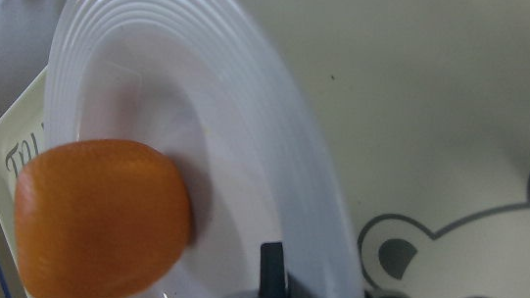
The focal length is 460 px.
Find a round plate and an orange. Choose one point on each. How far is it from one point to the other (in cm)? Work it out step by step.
Round plate: pixel (161, 64), depth ≈ 20.3 cm
Orange: pixel (102, 208), depth ≈ 18.8 cm
Gap in the image plane ≈ 6.4 cm
Depth gap = 20.3 − 18.8 = 1.5 cm
Total distance = √(gap in the image plane² + depth gap²) = √(6.4² + 1.5²) = 6.6 cm
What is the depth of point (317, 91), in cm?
19.0
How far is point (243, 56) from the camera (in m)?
0.139
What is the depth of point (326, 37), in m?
0.185
